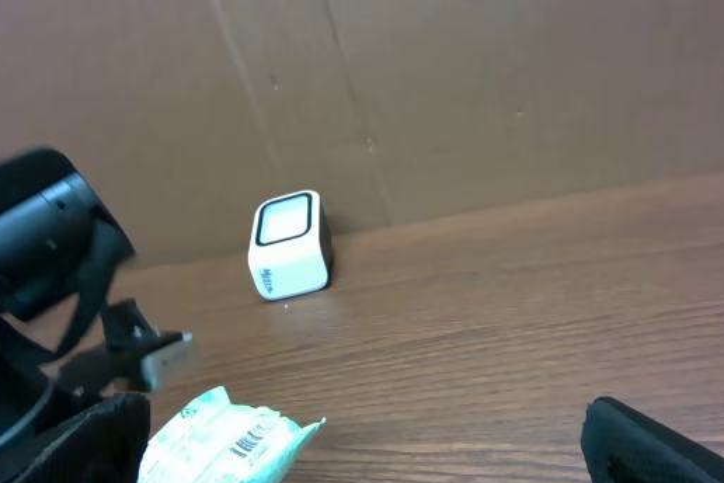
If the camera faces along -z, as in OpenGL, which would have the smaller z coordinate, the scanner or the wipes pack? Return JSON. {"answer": "the scanner"}
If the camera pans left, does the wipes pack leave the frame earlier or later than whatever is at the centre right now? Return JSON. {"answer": "later"}
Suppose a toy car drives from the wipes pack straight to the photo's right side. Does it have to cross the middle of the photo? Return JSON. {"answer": "yes"}
